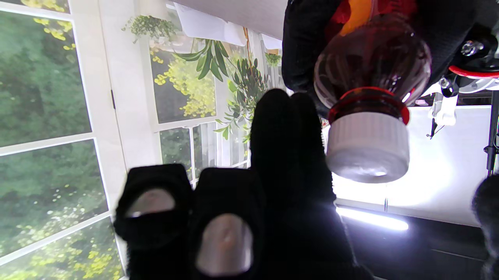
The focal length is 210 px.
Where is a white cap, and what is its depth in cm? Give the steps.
Location: (368, 141)
Endpoints: (366, 182), (371, 112)
Apparent size = √((371 − 366)² + (182 − 112)²) = 70 px
Physical size ≈ 3.1 cm
Distance = focal length × physical size / apparent size = 210 × 3.1 / 70 = 9.3 cm
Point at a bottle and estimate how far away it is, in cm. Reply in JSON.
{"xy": [371, 74], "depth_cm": 10.2}
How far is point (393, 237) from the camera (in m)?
2.227
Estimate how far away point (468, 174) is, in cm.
203.3
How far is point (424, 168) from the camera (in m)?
2.285
